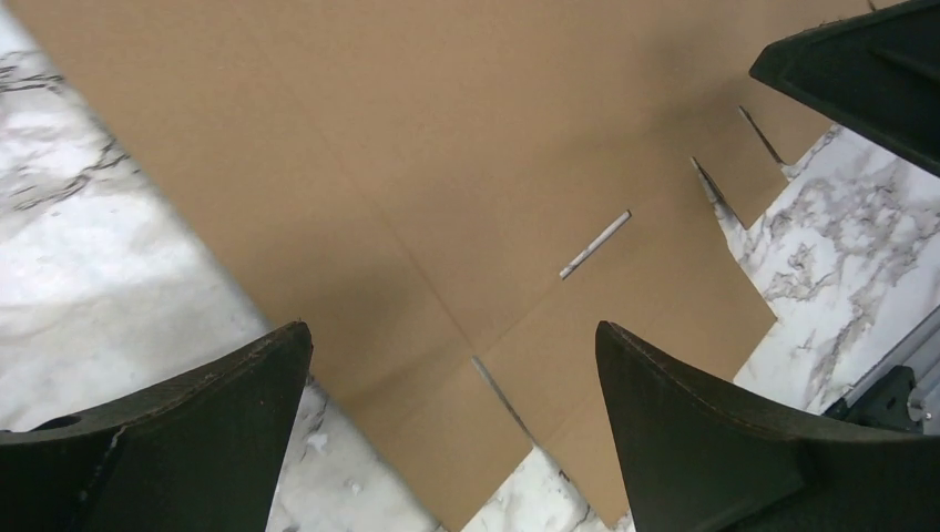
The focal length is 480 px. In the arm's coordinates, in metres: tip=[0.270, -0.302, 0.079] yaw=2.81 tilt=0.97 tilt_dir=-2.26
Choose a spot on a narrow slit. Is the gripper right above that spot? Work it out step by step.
Narrow slit: pixel (615, 226)
Spot straight below the gripper: (389, 317)
Error right in the picture ≈ 0.126 m
Error up in the picture ≈ 0.045 m
Picture right, in the arm's axes = (cos(yaw), sin(yaw)) = (cos(2.81), sin(2.81)) = (-0.946, 0.326)
Picture up, in the arm's axes = (-sin(yaw), cos(yaw)) = (-0.326, -0.946)
Move = error right × picture right + error up × picture up = 0.126 × (-0.946, 0.326) + 0.045 × (-0.326, -0.946) = (-0.134, -0.001) m
Goal = tip + move = (0.270, -0.302) + (-0.134, -0.001) = (0.136, -0.303) m
Distance to move = √((-0.134)² + (-0.001)²) = 0.134 m
Lined up (within 0.02 m)? 0.134 ≥ 0.02, so no
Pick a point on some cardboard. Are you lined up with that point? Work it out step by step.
Cardboard: pixel (396, 149)
Spot straight below the gripper: (389, 317)
Error right in the picture ≈ 0.002 m
Error up in the picture ≈ 0.071 m
Picture right, in the arm's axes = (cos(yaw), sin(yaw)) = (cos(2.81), sin(2.81)) = (-0.946, 0.326)
Picture up, in the arm's axes = (-sin(yaw), cos(yaw)) = (-0.326, -0.946)
Move = error right × picture right + error up × picture up = 0.002 × (-0.946, 0.326) + 0.071 × (-0.326, -0.946) = (-0.025, -0.067) m
Goal = tip + move = (0.270, -0.302) + (-0.025, -0.067) = (0.245, -0.369) m
Distance to move = √((-0.025)² + (-0.067)²) = 0.072 m
Lined up (within 0.02 m)? 0.072 ≥ 0.02, so no
